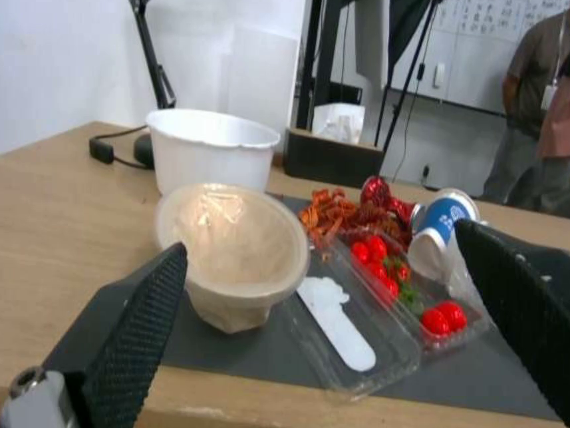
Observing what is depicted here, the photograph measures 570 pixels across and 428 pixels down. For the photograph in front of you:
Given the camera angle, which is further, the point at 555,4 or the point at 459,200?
the point at 555,4

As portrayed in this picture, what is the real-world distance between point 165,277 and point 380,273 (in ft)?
1.095

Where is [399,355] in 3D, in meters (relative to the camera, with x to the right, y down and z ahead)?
(0.111, 0.103, 0.307)

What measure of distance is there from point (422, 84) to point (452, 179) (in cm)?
95.5

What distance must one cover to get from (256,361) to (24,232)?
1.003 ft

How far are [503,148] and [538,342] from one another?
8.983 ft

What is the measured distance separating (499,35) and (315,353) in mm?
2927

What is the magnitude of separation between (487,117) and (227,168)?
3219 millimetres

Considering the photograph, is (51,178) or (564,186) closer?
(51,178)

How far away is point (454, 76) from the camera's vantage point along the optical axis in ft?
8.230

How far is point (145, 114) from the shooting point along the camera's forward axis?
82.0cm

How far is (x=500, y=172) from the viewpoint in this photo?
2307 millimetres

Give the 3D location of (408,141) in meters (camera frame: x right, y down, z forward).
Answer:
(1.163, -0.508, 2.994)

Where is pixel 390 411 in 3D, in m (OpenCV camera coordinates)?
(0.088, 0.122, 0.263)

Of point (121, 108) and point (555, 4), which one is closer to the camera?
point (121, 108)

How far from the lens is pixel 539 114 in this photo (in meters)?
2.121

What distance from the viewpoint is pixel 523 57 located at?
217.6 cm

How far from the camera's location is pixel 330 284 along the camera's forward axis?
0.385m

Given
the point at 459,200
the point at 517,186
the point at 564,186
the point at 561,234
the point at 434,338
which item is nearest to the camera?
the point at 434,338

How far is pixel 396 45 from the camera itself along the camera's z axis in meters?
1.278

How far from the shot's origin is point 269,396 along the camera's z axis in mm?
255

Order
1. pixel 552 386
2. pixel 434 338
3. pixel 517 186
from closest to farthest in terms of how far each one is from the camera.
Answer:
1. pixel 552 386
2. pixel 434 338
3. pixel 517 186

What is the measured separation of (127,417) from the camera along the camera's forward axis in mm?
82
